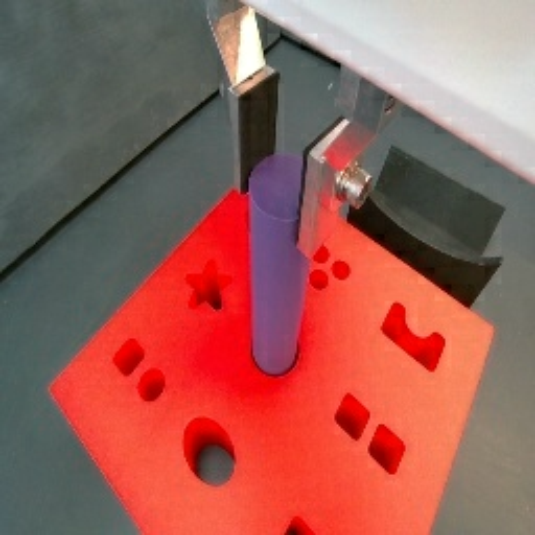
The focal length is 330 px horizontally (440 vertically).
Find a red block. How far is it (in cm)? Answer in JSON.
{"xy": [362, 435], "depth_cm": 20.5}
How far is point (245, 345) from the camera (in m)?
0.235
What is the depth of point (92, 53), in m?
0.365
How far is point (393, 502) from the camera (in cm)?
18.9
